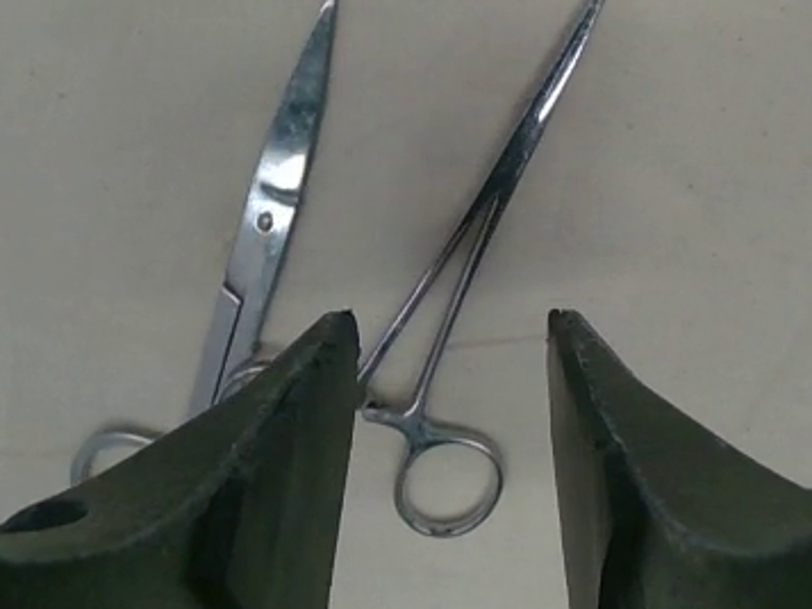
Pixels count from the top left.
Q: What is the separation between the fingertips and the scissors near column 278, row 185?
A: 5.0 centimetres
